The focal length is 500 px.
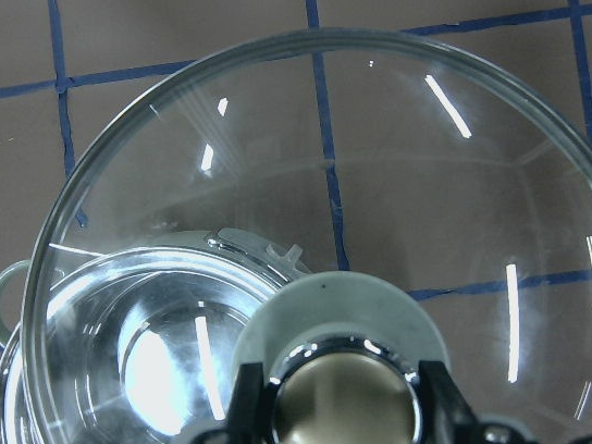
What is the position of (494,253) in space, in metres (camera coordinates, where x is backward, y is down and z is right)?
(-0.453, 0.028, 0.180)

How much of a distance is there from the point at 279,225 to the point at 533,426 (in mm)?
292

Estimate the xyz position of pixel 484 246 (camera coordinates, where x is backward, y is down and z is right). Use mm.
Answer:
(-453, 22, 171)

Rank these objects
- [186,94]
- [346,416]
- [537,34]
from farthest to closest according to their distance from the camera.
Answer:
1. [537,34]
2. [186,94]
3. [346,416]

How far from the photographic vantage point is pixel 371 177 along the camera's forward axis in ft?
1.50

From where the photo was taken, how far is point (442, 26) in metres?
0.45

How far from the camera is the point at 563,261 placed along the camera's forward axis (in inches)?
17.69

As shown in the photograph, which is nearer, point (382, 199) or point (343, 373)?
point (343, 373)

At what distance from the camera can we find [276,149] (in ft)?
1.48

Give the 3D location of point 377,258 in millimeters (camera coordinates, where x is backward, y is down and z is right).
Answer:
(-459, 33, 74)

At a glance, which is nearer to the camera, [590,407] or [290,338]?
[290,338]

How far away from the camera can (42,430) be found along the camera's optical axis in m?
0.20

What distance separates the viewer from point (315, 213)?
1.515ft

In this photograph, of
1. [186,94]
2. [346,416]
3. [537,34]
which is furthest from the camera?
[537,34]

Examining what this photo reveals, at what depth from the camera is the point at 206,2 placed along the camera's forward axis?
0.47 m

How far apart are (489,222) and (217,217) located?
243mm

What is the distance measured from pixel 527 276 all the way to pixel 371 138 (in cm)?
18.8

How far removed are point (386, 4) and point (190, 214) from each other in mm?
262

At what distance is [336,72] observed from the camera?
0.45 metres

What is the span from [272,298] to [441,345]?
2.23 inches

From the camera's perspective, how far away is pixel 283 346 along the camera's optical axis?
160 mm

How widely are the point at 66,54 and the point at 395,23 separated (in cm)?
31.0

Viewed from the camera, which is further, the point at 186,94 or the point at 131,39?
the point at 131,39
